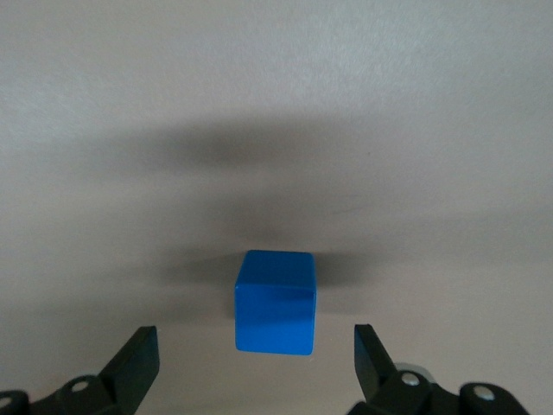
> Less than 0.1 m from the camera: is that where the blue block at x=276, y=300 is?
No
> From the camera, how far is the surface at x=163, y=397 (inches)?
11.8 in
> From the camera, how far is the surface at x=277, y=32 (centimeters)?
20.3 cm
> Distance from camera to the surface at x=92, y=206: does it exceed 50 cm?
No
